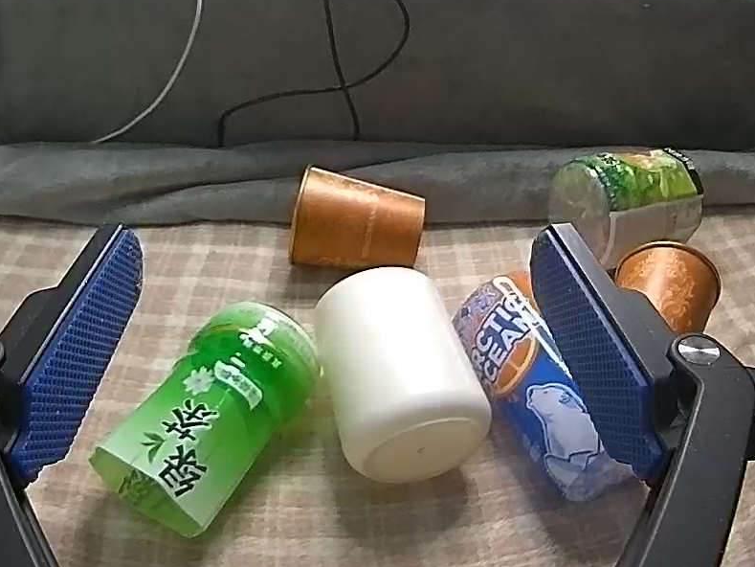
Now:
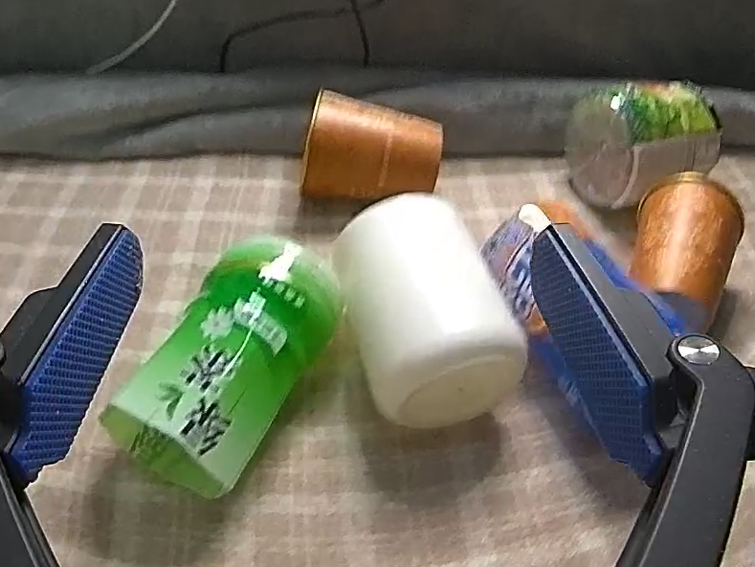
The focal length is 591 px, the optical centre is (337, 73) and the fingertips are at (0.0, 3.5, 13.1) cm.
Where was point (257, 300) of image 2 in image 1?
[237, 361]
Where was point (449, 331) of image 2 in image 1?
[415, 393]
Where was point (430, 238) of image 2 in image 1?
[401, 307]
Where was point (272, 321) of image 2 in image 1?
[249, 380]
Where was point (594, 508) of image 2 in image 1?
[555, 559]
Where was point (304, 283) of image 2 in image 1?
[281, 346]
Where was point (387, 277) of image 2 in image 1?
[359, 343]
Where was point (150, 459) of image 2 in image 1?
[137, 500]
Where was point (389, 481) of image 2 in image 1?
[358, 529]
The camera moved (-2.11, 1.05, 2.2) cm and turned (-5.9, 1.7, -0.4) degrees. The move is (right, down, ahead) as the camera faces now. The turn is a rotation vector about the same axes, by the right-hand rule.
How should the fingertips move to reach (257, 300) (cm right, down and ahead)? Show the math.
Match in image 1: (237, 361)
Lens distortion: too large to triangulate
Depth by eye ≈ 23.7 cm
Right of the camera ≈ -3.4 cm
Down from the camera ≈ 9.7 cm
Offset = (right, down, depth) − fingertips = (-3.4, 9.7, 23.7) − (0.0, 3.5, 13.1) = (-3.4, 6.2, 10.6) cm
Between the fingers? no
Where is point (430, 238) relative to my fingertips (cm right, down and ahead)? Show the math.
Match in image 1: (401, 307)
Lens distortion: small
With the camera's turn undone = (401, 307) rotated by (5.9, -1.7, 0.4) degrees = (380, 239)
Parallax in x = 380 − 430 = -50 px
Pixels from centre = 380 − 337 = 43 px
Depth = (focal length × move right − pixels from centre × move ahead) ÷ parallax = (591 × (-2.11) − 43 × 2.2) ÷ (-50) = (-1247.01 − 94.6) ÷ (-50) = -1341.61 ÷ (-50) = 26.8 cm
Right of the camera ≈ 4.3 cm
Down from the camera ≈ 7.8 cm
Offset = (right, down, depth) − fingertips = (4.3, 7.8, 26.8) − (0.0, 3.5, 13.1) = (4.3, 4.3, 13.7) cm
Between the fingers? no
